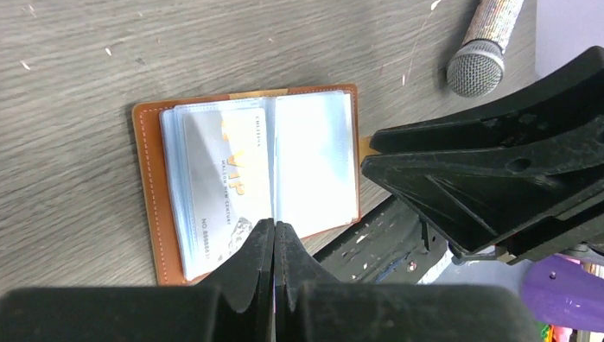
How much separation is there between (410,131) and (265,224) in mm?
124

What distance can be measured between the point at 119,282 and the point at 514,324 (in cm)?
19.4

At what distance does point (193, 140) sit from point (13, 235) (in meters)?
0.091

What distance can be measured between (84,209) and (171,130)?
56mm

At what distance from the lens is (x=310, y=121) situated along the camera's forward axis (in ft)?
0.784

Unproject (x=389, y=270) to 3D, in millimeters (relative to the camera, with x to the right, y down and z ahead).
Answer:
(83, 96, 360)

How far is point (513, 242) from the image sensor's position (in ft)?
0.689

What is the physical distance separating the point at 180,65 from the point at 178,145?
0.043m

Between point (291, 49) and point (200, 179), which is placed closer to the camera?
point (200, 179)

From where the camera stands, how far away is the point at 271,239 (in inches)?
4.73

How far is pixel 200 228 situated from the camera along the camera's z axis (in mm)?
202

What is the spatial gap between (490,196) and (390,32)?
176mm

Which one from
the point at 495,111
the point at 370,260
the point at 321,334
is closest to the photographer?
the point at 321,334

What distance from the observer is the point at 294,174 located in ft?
0.789

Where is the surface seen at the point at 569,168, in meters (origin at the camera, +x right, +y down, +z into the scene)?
(0.113, -0.001, 0.164)

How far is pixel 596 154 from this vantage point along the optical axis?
0.514 feet

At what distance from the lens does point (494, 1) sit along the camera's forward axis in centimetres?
39.6

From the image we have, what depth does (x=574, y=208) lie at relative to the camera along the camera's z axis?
0.576 ft

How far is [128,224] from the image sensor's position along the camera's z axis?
0.184 meters

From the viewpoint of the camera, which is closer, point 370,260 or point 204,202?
point 204,202

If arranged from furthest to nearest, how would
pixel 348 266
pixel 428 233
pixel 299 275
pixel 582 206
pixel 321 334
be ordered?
pixel 428 233, pixel 348 266, pixel 582 206, pixel 299 275, pixel 321 334

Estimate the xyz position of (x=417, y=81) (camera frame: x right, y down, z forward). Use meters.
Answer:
(0.108, -0.084, 0.359)

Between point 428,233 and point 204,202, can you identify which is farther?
point 428,233
